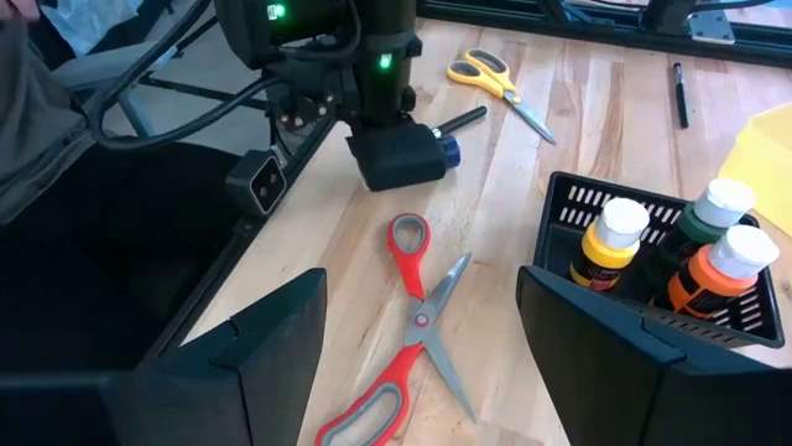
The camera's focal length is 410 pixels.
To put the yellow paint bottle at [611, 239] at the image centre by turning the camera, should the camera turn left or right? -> Right.
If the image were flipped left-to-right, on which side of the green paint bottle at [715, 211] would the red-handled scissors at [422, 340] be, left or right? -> Right.
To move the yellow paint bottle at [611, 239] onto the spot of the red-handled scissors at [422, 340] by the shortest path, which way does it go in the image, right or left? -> Left.
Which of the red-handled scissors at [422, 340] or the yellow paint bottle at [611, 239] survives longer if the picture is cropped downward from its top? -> The red-handled scissors.
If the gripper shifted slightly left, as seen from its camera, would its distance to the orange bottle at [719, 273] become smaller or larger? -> Larger.
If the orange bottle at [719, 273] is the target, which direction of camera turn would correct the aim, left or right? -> Right.
